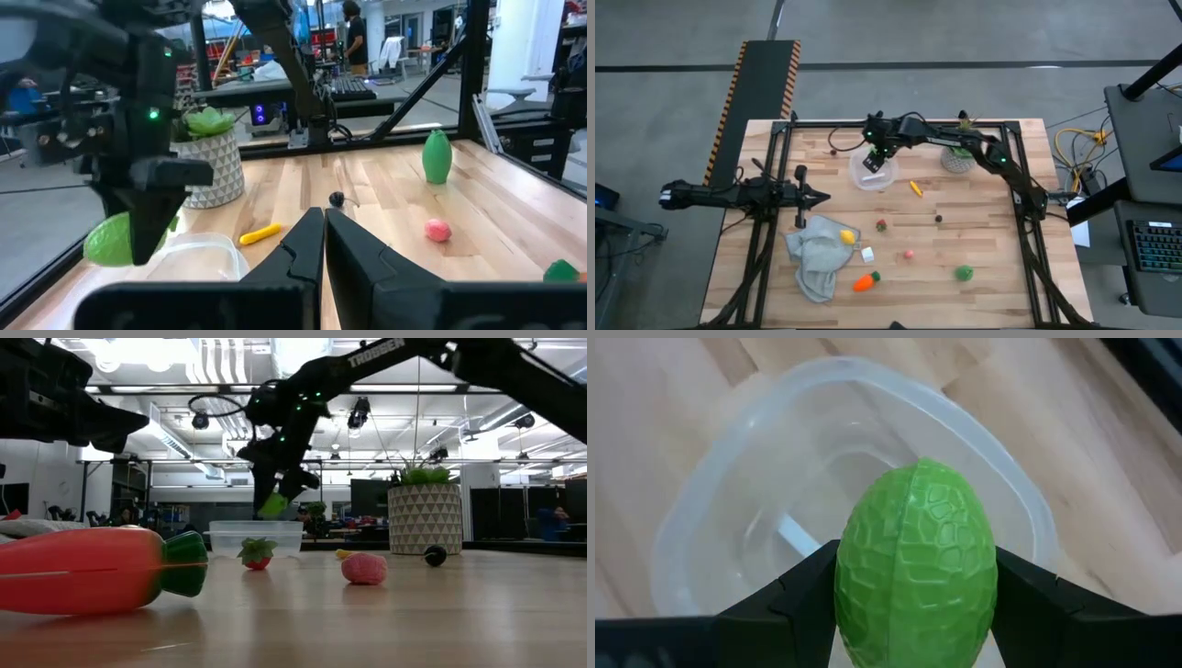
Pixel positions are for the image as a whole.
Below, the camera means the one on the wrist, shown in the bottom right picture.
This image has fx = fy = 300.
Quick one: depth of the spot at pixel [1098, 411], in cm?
Around 18.4 cm
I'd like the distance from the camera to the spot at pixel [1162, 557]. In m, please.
Around 0.179 m
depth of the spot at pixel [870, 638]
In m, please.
Around 0.076 m
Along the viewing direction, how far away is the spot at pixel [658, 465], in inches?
Around 8.0 in
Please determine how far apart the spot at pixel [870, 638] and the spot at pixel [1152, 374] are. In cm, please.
Around 22.6 cm
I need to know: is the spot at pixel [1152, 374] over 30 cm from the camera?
No
